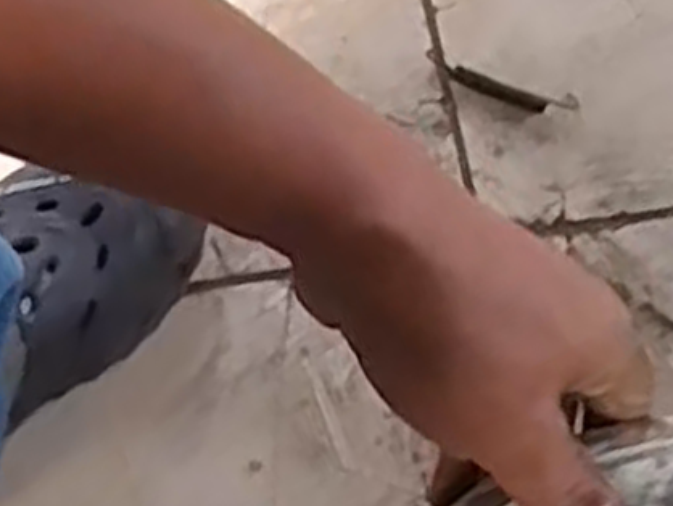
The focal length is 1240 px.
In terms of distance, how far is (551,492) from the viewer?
34.0cm

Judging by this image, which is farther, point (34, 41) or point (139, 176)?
point (139, 176)

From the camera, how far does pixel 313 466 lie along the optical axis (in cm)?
68.6

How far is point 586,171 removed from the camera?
0.744 metres

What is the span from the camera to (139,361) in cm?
69.7

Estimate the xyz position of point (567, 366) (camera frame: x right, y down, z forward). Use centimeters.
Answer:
(5.9, 2.9, 32.3)

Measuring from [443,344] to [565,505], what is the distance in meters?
0.071

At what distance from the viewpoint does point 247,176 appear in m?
0.285

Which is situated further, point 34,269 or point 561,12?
point 561,12

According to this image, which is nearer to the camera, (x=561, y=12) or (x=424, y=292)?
(x=424, y=292)

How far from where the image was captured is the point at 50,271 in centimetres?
63.2

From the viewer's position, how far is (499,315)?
0.305m

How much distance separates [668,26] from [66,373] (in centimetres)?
42.4

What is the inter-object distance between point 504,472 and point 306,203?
95mm

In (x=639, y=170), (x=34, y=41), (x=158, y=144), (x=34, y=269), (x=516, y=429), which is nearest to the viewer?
(x=34, y=41)

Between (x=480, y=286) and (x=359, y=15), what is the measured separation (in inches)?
19.44

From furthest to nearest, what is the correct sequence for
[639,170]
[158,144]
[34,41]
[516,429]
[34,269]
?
[639,170], [34,269], [516,429], [158,144], [34,41]

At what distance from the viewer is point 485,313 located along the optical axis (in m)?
0.304

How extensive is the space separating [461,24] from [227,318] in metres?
0.237

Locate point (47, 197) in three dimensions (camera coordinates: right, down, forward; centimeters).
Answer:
(-15.5, -3.0, 66.3)

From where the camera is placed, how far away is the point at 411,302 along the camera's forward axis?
30.3 cm

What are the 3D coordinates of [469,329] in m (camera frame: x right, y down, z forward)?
(0.032, 0.019, 0.305)
